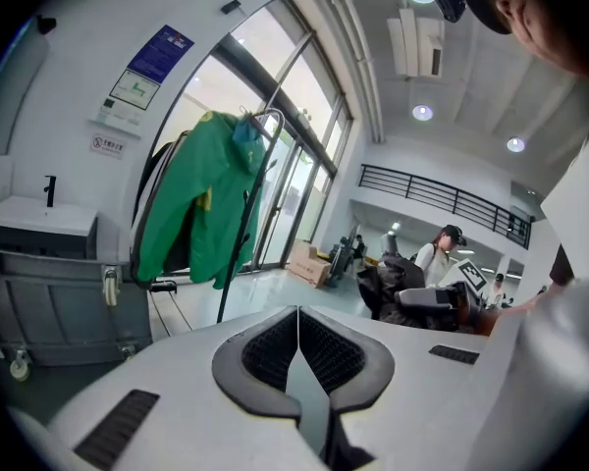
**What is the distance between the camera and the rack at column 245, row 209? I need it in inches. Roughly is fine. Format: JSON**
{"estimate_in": 21}

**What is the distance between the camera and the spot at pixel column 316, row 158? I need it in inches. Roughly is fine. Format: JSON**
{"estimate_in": 112}

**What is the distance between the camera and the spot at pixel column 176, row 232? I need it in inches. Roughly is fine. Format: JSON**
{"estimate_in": 15}

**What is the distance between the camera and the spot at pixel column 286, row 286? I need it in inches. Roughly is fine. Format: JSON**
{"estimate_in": 96}

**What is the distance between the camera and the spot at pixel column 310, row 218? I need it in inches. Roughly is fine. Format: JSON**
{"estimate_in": 138}

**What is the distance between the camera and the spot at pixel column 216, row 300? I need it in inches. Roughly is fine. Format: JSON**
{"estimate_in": 57}

